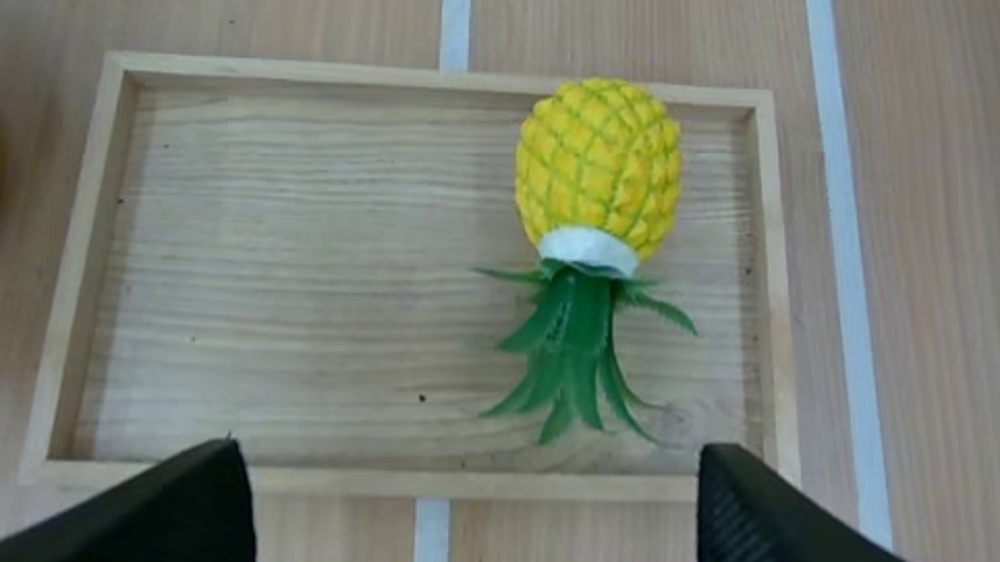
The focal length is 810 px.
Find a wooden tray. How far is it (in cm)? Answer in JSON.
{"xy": [285, 222], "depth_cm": 30.6}
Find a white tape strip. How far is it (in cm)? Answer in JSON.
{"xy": [853, 299], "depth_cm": 32.6}
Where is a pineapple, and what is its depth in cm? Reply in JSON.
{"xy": [598, 144], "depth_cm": 26.4}
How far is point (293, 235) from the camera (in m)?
0.30
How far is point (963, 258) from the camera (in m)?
0.34
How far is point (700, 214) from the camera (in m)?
0.32
